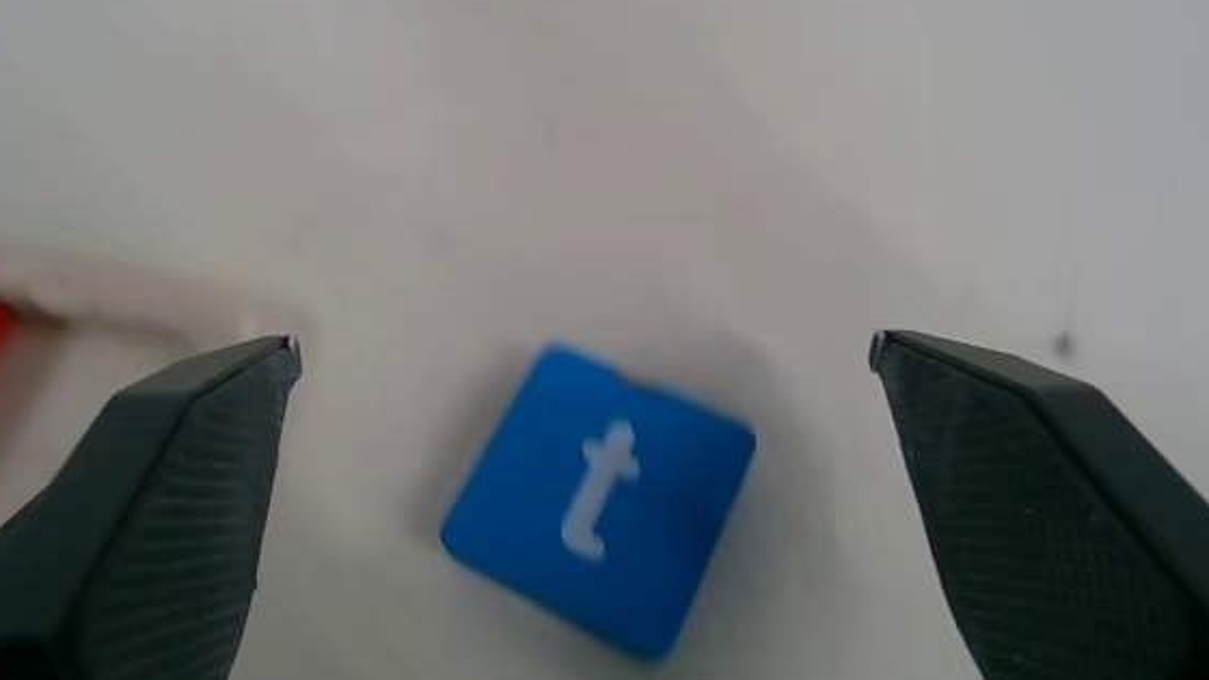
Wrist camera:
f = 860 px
Tell me how far into the scene the blue block sits, measured from the camera. Give it in inches. A rough figure will do. Digits only.
Answer: 5
Confirm or deny: the blue block is wider than 0.6 inches. Return a boolean.
Answer: True
